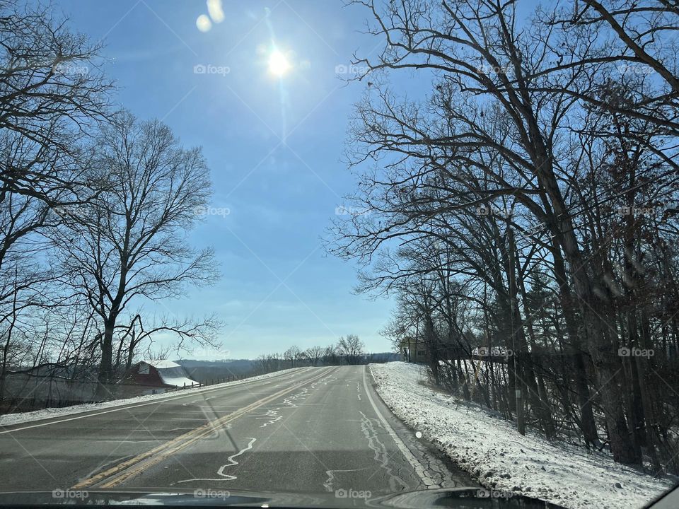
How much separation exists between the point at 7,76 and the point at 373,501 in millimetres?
11606

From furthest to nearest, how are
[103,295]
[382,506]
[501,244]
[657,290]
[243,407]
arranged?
[103,295], [501,244], [243,407], [657,290], [382,506]

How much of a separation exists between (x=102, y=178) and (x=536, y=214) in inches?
457

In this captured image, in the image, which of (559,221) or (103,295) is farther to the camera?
(103,295)

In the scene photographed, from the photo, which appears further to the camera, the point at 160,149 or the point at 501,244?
the point at 160,149

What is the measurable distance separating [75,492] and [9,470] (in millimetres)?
3062

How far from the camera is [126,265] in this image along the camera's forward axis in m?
29.1

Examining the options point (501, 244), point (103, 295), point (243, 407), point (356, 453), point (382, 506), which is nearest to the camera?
point (382, 506)

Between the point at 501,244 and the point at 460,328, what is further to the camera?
the point at 460,328

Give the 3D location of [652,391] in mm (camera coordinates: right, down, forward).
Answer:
(9075, 3969, 14500)

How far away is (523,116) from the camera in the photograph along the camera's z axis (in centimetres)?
1384

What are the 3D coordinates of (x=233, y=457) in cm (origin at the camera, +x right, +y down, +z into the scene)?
(-172, 329, 810)

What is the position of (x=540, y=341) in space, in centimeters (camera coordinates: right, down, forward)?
(761, 332, 1898)

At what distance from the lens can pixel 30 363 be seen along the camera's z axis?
24062 millimetres

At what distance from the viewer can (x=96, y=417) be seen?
13930mm

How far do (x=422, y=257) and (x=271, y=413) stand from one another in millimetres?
8109

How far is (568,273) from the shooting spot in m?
15.1

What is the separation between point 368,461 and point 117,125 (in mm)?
11070

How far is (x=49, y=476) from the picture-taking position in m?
6.52

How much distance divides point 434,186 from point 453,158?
39.3 inches

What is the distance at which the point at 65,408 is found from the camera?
662 inches

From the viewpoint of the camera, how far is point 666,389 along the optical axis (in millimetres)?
14133

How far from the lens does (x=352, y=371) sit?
6009 cm
